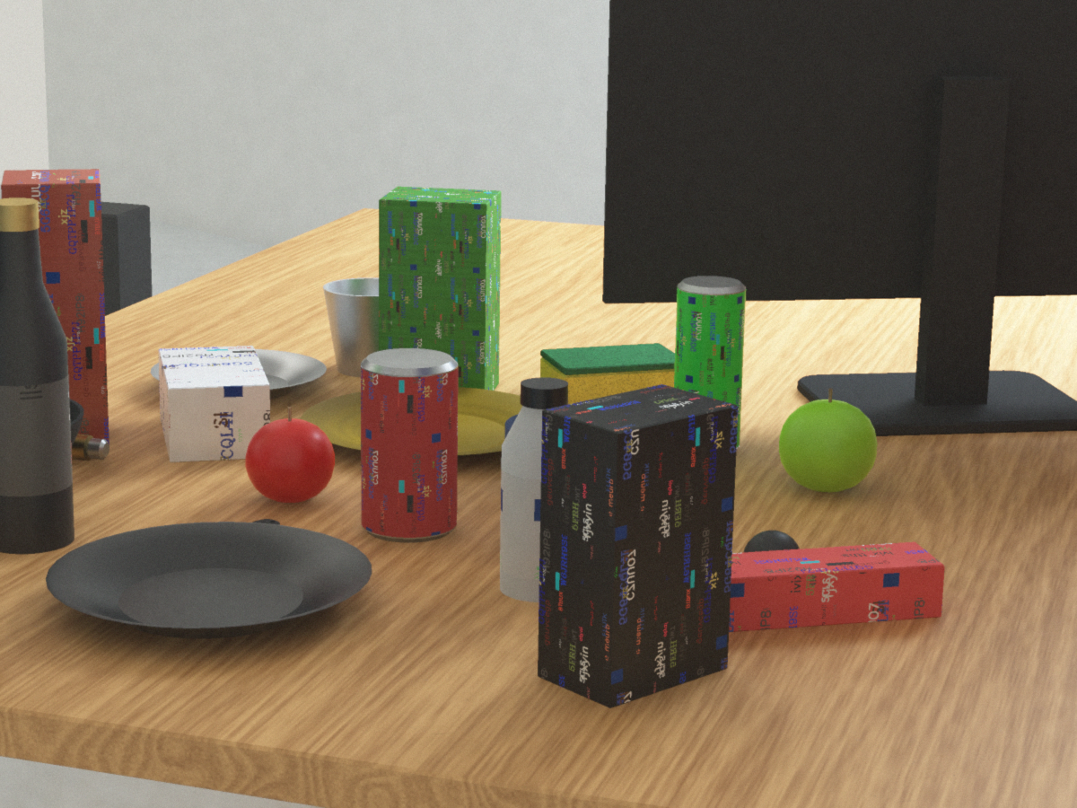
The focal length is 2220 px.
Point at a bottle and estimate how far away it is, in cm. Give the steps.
Location: (31, 395)
Endpoints: (37, 200), (37, 552)
Apparent size = 552 - 200 = 352 px
Physical size: about 23.3 cm
Distance from the camera = focal length * physical size / apparent size = 2220 * 23.3 / 352 = 146.9 cm
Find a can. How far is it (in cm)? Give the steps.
Location: (408, 444)
Endpoints: (409, 348), (409, 542)
Apparent size = 542 - 348 = 194 px
Physical size: about 13.2 cm
Distance from the camera = focal length * physical size / apparent size = 2220 * 13.2 / 194 = 151.1 cm
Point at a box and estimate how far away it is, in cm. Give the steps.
Location: (211, 401)
Endpoints: (159, 405), (269, 402)
Apparent size = sqrt((269 - 159)^2 + (405 - 402)^2) = 110 px
Physical size: about 8.6 cm
Distance from the camera = focal length * physical size / apparent size = 2220 * 8.6 / 110 = 173.6 cm
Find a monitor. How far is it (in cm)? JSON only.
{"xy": [855, 177], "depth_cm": 181.4}
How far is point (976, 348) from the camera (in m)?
1.840
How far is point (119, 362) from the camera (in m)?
1.987
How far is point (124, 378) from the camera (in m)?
1.931
